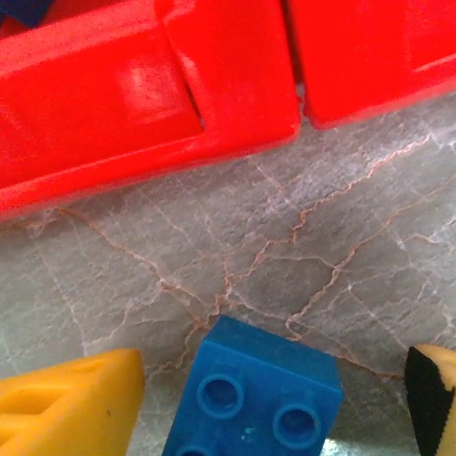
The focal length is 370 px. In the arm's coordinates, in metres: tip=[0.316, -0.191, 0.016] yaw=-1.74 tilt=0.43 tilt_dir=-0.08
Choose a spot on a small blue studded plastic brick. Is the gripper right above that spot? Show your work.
Small blue studded plastic brick: pixel (262, 393)
Where the gripper would land: (268, 367)
Gap right in the picture ~ 0.000 m
Gap up in the picture ~ 0.001 m
Picture right, in the arm's axes = (cos(yaw), sin(yaw)) = (cos(-1.74), sin(-1.74)) = (-0.168, -0.986)
Picture up, in the arm's axes = (-sin(yaw), cos(yaw)) = (0.986, -0.168)
Move = gap right * picture right + gap up * picture up = 0.000 * (-0.168, -0.986) + 0.001 * (0.986, -0.168) = (0.001, 0.000) m
Goal = tip + move = (0.316, -0.191) + (0.001, 0.000) = (0.317, -0.191) m
Distance to move = sqrt(0.001**2 + 0.000**2) = 0.001 m
Lined up (within 0.02 m)? 0.001 < 0.02, so yes
